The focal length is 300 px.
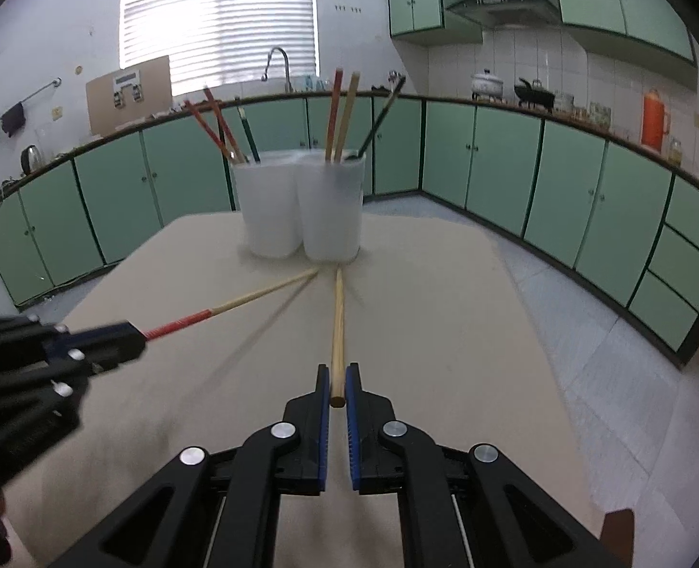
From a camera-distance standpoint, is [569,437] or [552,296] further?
[552,296]

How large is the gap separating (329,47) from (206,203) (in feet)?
4.941

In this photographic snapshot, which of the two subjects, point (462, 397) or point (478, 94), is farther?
point (478, 94)

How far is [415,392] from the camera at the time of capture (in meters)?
0.197

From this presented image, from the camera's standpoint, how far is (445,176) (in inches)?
72.30

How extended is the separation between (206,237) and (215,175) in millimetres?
1202

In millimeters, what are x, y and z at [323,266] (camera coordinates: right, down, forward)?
(-29, -20, 339)

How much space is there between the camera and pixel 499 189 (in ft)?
4.838

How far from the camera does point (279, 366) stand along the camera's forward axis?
0.219 m

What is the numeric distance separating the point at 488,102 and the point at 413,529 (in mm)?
1824

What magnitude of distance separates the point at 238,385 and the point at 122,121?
1.792 meters

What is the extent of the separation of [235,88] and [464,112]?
4.913 feet

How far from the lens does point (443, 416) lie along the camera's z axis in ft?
0.585

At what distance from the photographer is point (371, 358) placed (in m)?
0.226

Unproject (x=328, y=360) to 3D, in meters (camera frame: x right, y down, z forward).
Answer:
(-0.016, 0.059, 0.223)

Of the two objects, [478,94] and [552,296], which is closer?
[552,296]

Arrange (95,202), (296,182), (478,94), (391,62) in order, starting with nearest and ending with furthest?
1. (296,182)
2. (95,202)
3. (478,94)
4. (391,62)

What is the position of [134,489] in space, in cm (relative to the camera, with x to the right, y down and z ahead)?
(-14.0, 13.4, 11.8)

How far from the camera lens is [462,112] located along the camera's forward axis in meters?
1.490

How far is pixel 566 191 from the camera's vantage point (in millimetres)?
1090

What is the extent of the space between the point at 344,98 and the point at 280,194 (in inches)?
60.77

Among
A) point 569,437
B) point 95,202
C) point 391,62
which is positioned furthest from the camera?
point 391,62

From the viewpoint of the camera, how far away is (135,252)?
1.300ft
